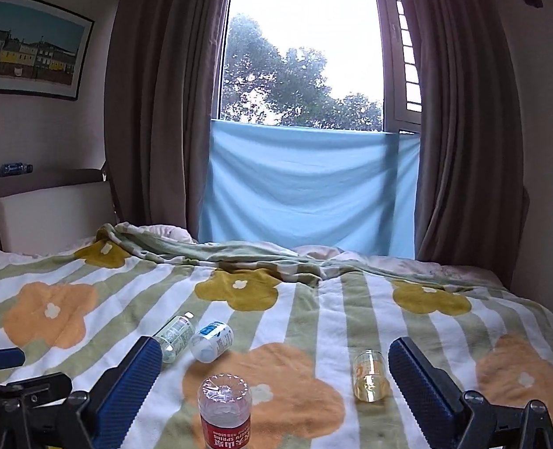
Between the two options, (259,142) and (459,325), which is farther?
(259,142)

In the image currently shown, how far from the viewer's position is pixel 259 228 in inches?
51.64

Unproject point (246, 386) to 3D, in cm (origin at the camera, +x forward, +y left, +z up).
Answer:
(25.9, 3.3, -17.7)

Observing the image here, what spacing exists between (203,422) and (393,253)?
4.021 feet

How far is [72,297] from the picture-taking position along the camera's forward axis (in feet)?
1.754

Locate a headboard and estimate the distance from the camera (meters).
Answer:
(48, 217), 0.781 meters

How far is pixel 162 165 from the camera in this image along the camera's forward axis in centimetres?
111.9

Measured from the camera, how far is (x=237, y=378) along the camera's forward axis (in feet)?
0.890

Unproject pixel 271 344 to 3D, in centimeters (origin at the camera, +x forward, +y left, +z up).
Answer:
(50.9, 1.0, -24.0)

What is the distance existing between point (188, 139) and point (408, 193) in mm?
1051

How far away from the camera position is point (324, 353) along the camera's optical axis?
47.4 cm

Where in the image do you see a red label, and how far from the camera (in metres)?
(227,439), 0.224 metres

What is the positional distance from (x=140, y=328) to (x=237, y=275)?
34.0cm

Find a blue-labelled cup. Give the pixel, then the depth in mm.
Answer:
(212, 342), 439 mm

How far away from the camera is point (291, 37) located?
46.64 inches

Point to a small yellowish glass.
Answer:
(369, 376)

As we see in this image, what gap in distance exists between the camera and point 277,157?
1.261 meters

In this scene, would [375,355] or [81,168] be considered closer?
[375,355]

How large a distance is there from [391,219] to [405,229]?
0.088 m

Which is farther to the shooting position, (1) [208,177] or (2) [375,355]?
(1) [208,177]

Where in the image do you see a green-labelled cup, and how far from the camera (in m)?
(176, 337), 0.445 m

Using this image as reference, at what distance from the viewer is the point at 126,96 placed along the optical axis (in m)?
1.114
